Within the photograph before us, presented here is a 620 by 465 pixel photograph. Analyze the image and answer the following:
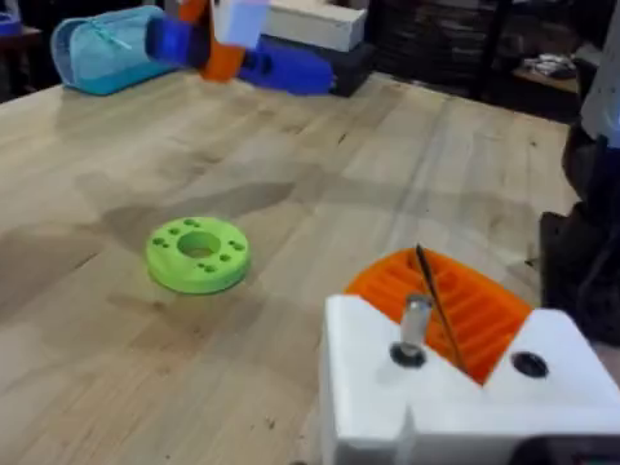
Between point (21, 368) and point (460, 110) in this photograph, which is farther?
point (460, 110)

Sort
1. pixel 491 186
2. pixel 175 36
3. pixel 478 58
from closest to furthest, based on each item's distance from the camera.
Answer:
pixel 175 36 < pixel 491 186 < pixel 478 58

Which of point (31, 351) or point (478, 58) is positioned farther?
point (478, 58)

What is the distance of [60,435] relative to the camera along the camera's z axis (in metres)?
0.27

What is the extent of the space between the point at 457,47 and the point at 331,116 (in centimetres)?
119.6

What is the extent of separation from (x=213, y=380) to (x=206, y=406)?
0.79 inches

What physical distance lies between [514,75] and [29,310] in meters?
1.99

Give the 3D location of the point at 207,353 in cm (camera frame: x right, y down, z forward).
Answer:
(-7.4, 8.7, 33.7)

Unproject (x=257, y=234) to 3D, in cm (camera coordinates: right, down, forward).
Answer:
(-5.2, 0.2, 46.3)

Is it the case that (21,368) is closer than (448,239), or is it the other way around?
(21,368)

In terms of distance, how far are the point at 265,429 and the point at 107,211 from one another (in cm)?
27.9

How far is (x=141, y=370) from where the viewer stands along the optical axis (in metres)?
0.32

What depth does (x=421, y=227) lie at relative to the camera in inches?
20.34

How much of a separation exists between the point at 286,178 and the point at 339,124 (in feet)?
0.66

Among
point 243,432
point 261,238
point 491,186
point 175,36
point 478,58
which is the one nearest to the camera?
point 243,432

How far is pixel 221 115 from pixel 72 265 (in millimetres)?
364

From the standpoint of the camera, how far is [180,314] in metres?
0.36

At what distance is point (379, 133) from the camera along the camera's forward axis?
0.71 metres

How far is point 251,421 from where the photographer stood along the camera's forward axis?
0.30 meters

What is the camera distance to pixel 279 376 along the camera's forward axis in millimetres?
329

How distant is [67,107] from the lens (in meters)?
0.64

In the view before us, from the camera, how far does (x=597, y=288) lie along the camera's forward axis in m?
0.43

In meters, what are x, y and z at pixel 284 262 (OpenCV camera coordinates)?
(-0.023, 0.028, 0.433)
